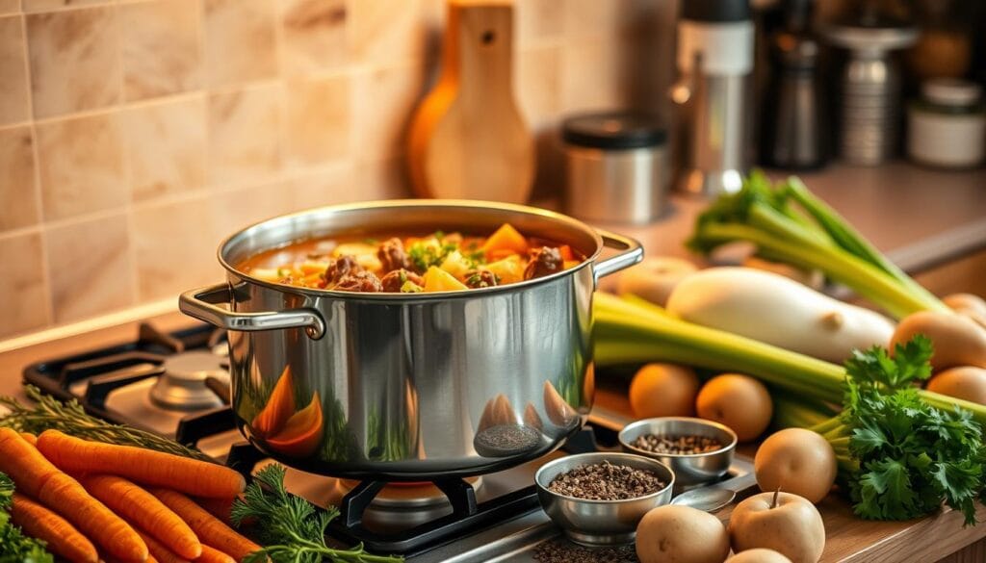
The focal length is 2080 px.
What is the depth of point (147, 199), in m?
1.76
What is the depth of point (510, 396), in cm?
129.3
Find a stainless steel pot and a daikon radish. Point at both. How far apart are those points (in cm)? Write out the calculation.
Stainless steel pot: pixel (408, 350), depth ~ 126.6 cm
Daikon radish: pixel (778, 313), depth ~ 155.2 cm
Gap in the image plane ~ 26.5 cm
Depth gap = 155.2 - 126.6 = 28.6 cm
Total distance = sqrt(gap in the image plane**2 + depth gap**2) = sqrt(26.5**2 + 28.6**2) = 39.0 cm
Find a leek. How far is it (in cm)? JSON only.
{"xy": [808, 242], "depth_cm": 173.4}
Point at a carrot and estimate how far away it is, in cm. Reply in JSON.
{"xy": [140, 466], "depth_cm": 132.7}
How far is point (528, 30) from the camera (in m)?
2.05
